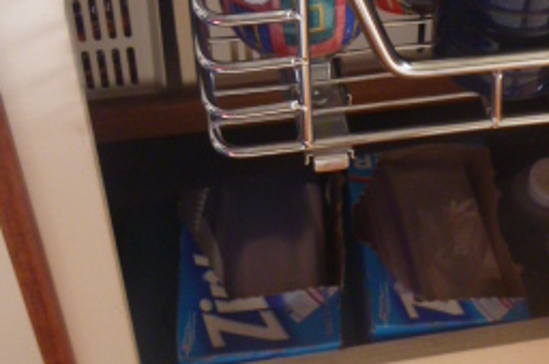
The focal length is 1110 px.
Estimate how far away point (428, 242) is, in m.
0.890
